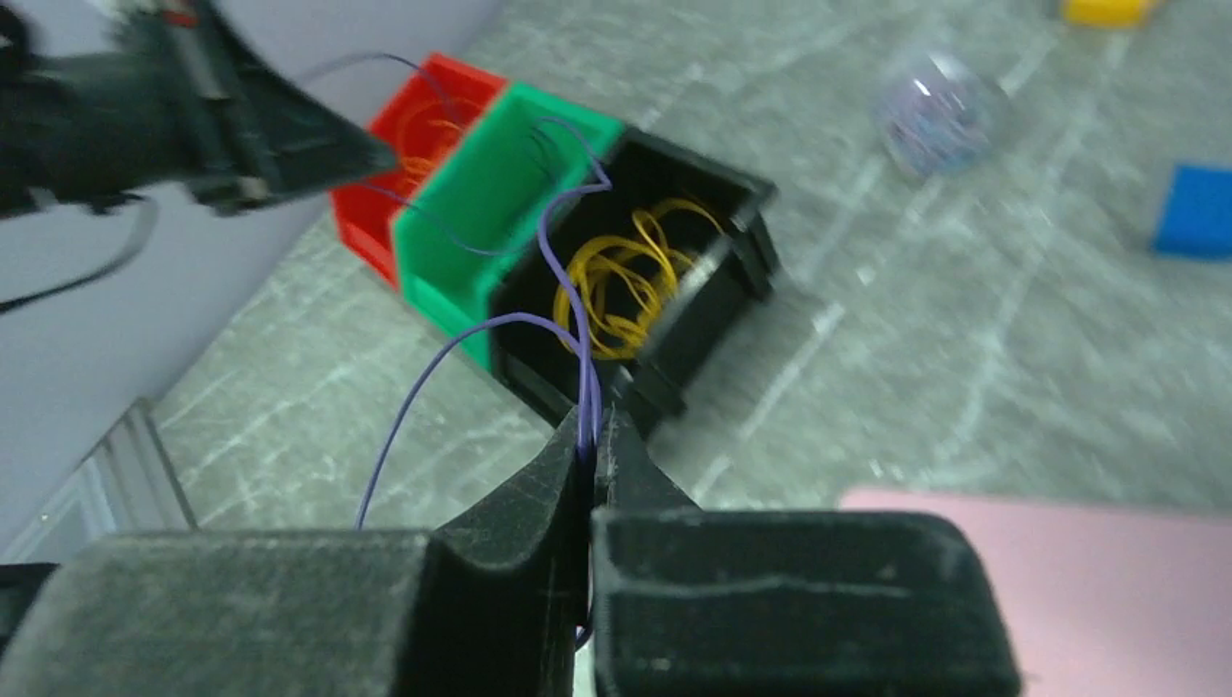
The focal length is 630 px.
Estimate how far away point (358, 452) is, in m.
0.487
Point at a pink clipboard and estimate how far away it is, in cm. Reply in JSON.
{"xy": [1110, 580], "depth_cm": 27.2}
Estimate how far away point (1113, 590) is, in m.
0.270
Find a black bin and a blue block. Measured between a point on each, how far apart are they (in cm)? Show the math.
Black bin: at (655, 170), depth ≈ 40.3 cm
Blue block: at (1194, 224), depth ≈ 29.8 cm
Offset in the image plane ≈ 25.9 cm
Depth offset = 40.3 − 29.8 = 10.5 cm
Distance = √(offset in the image plane² + depth offset²) = √(25.9² + 10.5²) = 27.9 cm
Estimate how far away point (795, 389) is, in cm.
36.7
